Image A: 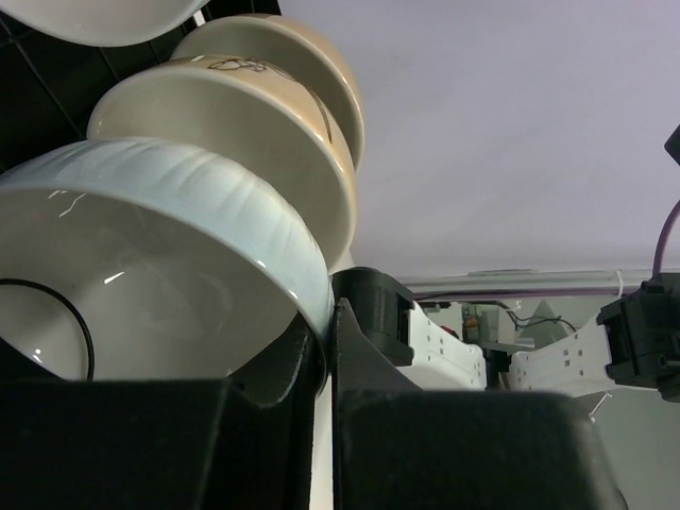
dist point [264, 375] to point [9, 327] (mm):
122
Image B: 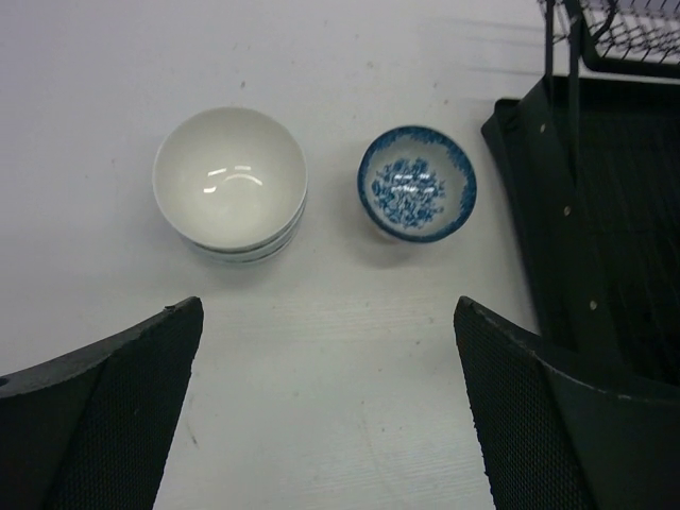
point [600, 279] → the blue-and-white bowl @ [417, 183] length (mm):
199
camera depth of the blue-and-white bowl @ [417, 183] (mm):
446
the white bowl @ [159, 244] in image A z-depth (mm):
166
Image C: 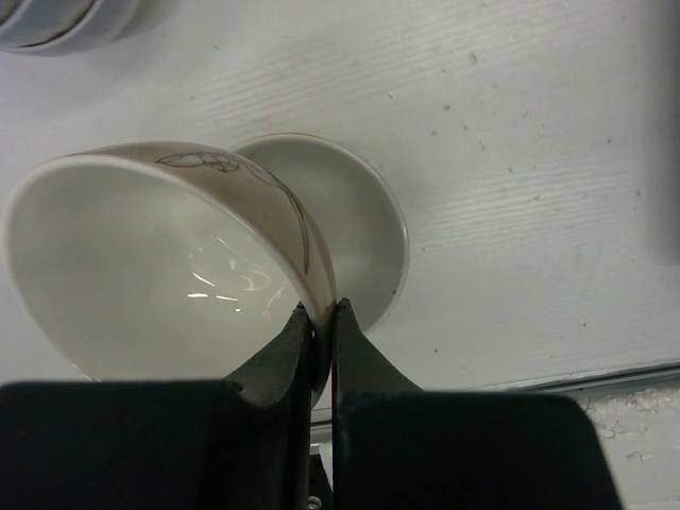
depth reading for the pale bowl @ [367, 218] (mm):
258
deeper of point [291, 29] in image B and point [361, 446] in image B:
point [291, 29] in image B
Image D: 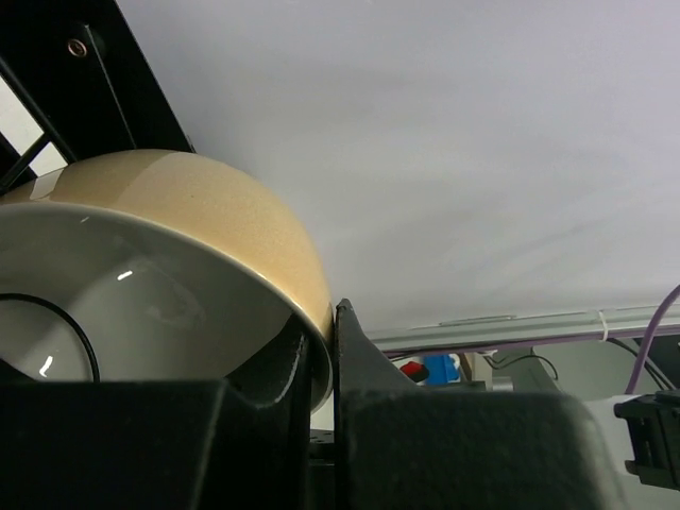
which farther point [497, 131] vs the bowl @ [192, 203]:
point [497, 131]
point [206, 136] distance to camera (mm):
407
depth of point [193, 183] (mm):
113
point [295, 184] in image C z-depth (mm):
256
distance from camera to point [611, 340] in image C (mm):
264
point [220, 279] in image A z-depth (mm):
172
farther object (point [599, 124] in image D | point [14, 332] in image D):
point [599, 124] in image D
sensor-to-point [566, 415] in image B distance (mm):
80
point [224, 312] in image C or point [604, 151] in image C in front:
point [224, 312] in image C
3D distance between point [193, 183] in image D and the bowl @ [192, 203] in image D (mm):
10
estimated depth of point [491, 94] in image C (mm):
231
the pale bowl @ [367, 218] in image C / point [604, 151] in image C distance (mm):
140
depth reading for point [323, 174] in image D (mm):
439
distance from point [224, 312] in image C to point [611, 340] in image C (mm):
240
